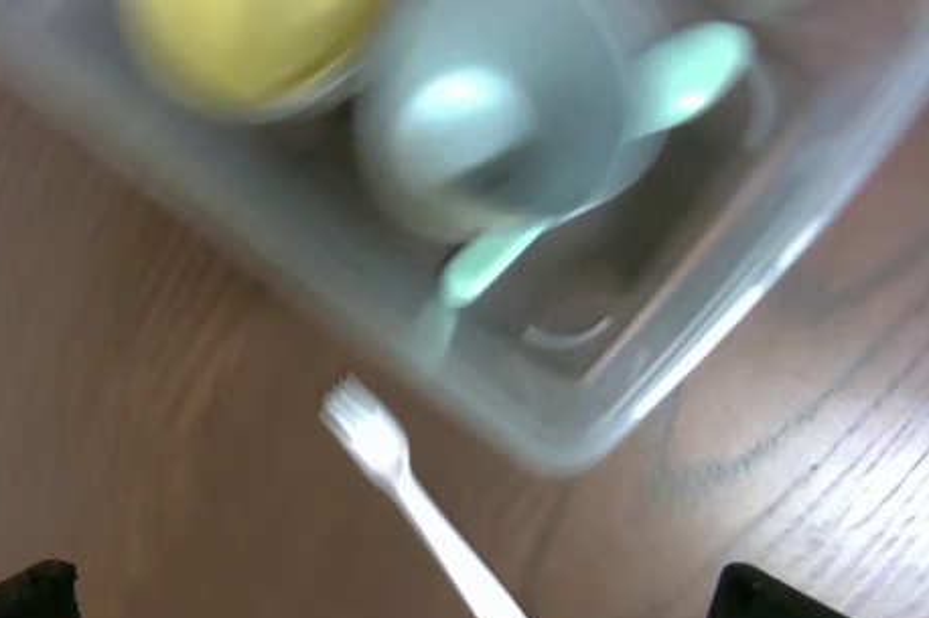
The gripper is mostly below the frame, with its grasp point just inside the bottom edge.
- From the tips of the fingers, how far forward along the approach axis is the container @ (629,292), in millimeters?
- Roughly 210 mm
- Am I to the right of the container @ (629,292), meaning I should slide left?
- No
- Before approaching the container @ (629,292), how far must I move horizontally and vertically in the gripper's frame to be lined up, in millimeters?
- 111 mm to the right, then 28 mm down
